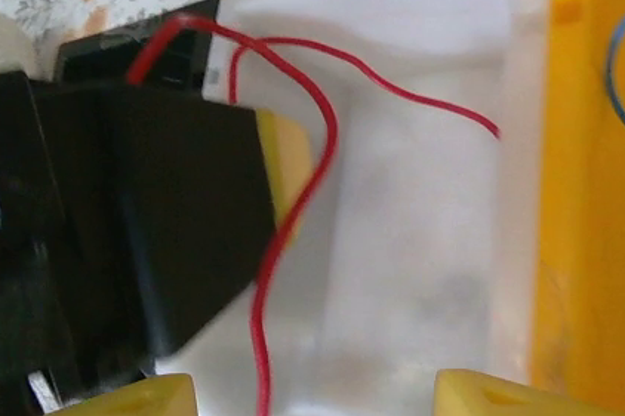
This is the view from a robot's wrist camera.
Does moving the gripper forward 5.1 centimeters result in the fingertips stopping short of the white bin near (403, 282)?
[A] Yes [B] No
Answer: [A] Yes
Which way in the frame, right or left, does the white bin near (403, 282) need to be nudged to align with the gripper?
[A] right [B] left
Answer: [B] left
